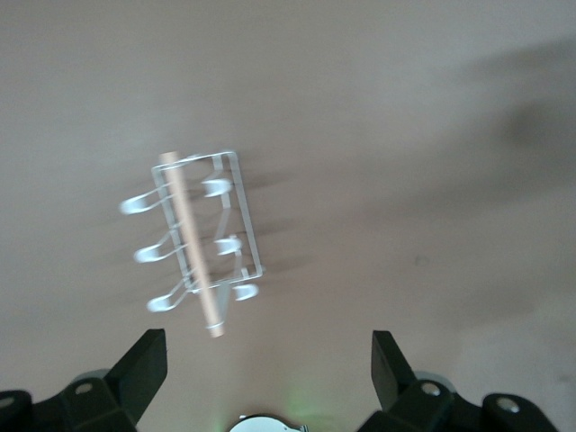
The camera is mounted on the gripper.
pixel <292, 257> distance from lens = 650 millimetres
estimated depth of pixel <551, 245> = 697 millimetres
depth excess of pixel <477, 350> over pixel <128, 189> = 138 millimetres
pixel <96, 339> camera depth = 646 millimetres
